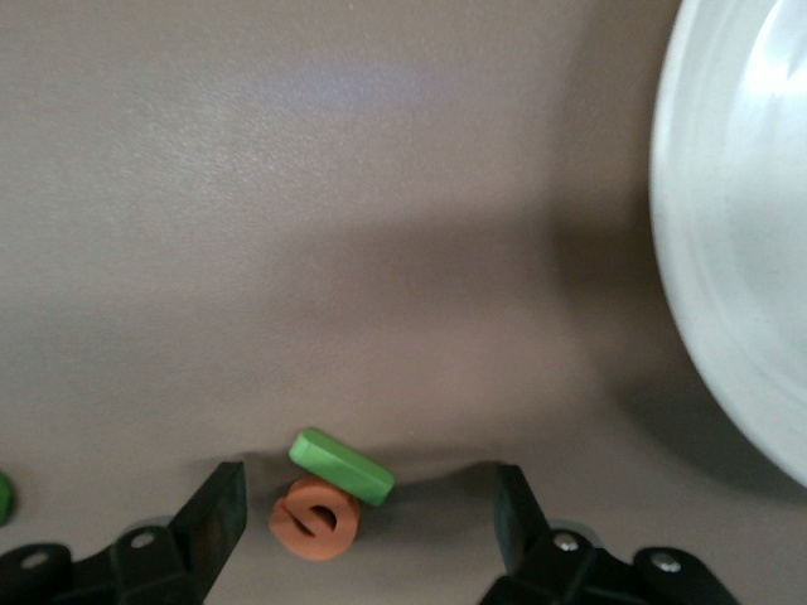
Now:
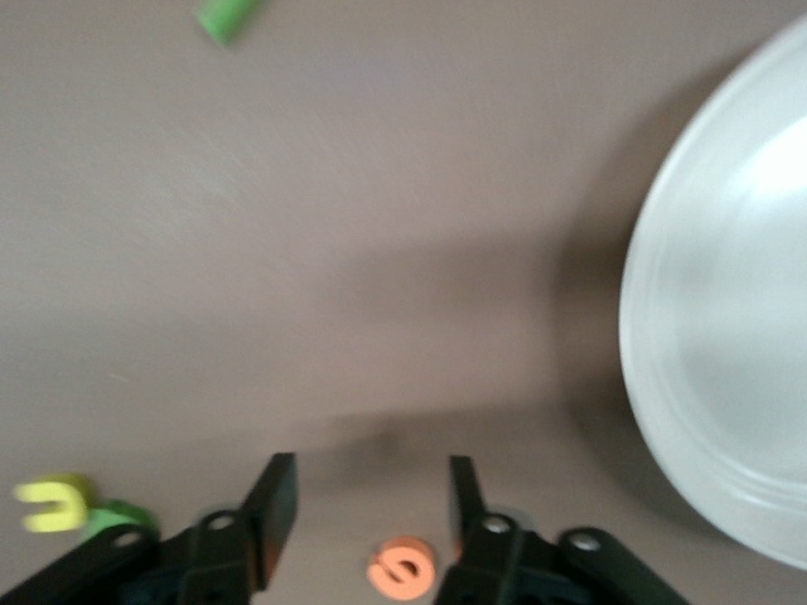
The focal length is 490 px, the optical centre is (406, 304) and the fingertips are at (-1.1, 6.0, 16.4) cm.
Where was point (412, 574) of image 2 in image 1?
[330, 524]
